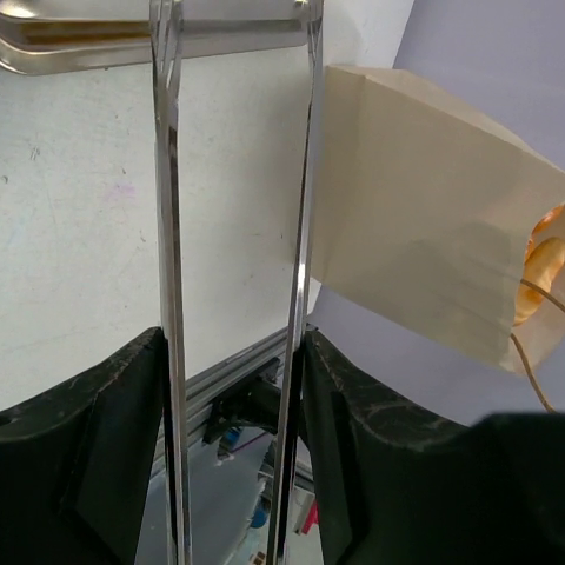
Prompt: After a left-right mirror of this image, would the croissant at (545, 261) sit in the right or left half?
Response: left

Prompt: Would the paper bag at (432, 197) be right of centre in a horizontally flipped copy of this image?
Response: no

